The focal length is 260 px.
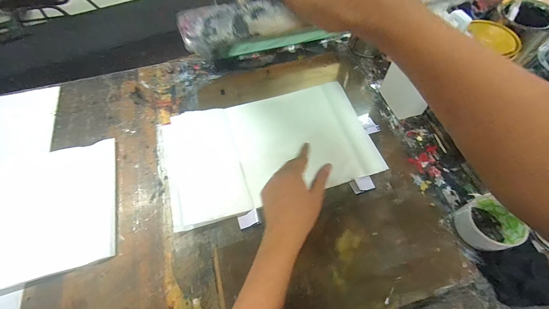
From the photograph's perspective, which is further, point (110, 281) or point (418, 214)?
point (418, 214)

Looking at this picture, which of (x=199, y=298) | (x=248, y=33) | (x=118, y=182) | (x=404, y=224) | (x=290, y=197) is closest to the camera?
(x=248, y=33)

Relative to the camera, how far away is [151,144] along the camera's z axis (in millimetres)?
560

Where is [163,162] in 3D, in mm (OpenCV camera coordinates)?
(-229, 16, 536)

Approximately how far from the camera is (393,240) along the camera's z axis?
471mm

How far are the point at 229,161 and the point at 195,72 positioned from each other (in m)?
0.286

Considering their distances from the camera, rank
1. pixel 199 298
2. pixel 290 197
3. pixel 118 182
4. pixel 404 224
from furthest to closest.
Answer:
pixel 118 182 > pixel 404 224 > pixel 199 298 > pixel 290 197

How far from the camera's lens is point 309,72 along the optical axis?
0.654m

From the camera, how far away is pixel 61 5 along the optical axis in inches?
65.50

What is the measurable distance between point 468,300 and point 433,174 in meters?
0.214

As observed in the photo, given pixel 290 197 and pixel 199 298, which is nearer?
pixel 290 197

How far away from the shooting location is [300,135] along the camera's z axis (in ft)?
1.775

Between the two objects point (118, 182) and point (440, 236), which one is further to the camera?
point (118, 182)

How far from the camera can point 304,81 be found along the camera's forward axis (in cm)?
63.8

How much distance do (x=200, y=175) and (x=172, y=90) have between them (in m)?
0.260

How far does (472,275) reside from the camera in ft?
1.376

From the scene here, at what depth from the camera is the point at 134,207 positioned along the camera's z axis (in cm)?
49.1

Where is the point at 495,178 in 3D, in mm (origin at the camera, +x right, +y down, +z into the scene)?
(193, 21, 227)

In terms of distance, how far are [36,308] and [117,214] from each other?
173 mm

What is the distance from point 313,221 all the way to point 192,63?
0.534 m

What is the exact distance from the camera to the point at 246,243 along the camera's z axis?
0.460 meters

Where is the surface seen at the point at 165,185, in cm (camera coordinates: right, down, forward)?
(-21.5, 6.2, 51.2)

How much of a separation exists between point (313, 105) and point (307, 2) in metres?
0.361
